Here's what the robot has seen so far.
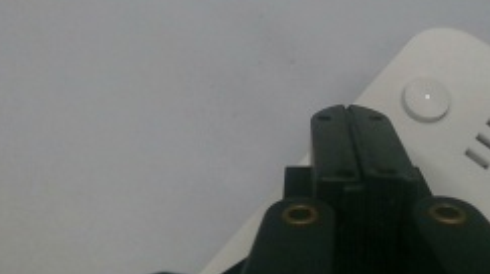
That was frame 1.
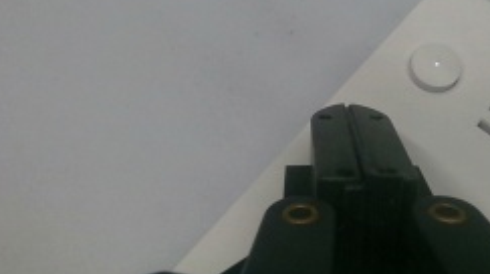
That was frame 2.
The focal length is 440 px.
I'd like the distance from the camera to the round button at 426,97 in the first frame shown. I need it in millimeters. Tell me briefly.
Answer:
It's 131 millimeters away.
